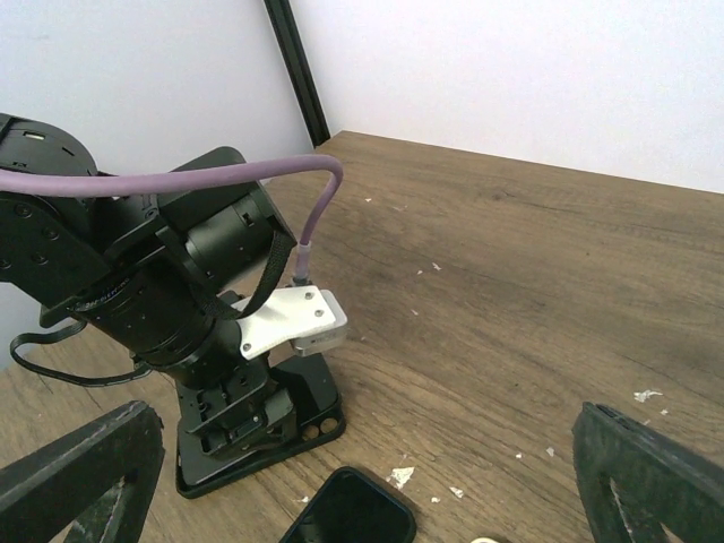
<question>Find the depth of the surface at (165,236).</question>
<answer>approx. 22.9 cm</answer>
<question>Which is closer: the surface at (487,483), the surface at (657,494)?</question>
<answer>the surface at (657,494)</answer>
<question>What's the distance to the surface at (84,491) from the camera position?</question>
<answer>approx. 7.1 cm</answer>
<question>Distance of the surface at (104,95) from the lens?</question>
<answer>approx. 59.8 cm</answer>
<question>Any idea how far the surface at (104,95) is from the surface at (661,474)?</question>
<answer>approx. 71.5 cm</answer>
